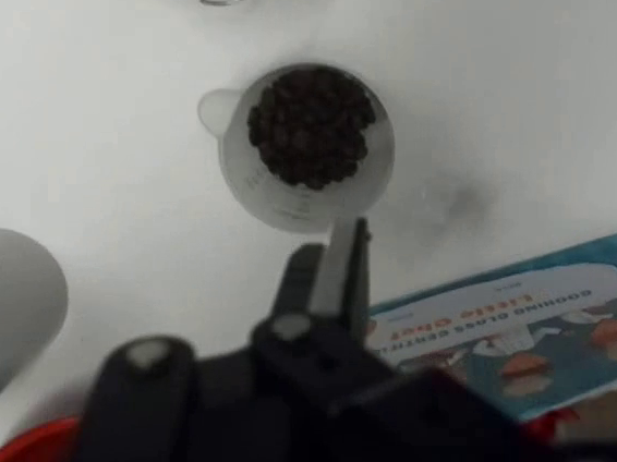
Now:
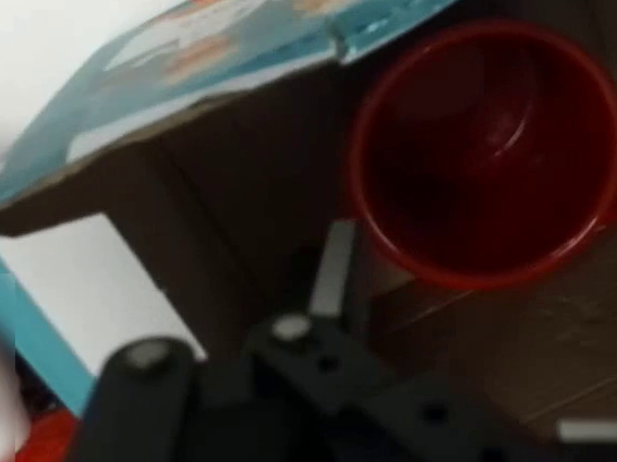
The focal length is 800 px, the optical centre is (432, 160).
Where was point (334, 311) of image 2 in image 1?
on the gripper
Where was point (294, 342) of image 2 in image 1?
on the gripper
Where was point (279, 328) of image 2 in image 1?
on the gripper
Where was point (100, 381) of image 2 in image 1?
on the gripper
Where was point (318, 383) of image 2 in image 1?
on the gripper
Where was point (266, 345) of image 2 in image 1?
on the gripper
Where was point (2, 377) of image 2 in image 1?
out of view
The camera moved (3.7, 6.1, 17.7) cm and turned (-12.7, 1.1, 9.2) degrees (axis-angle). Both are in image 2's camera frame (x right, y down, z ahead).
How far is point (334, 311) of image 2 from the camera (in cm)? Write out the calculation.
Match in image 1: it moves with the camera, so can't triangulate
Depth ≈ 12.3 cm
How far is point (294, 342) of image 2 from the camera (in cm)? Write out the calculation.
Match in image 1: it moves with the camera, so can't triangulate
Depth ≈ 11.3 cm
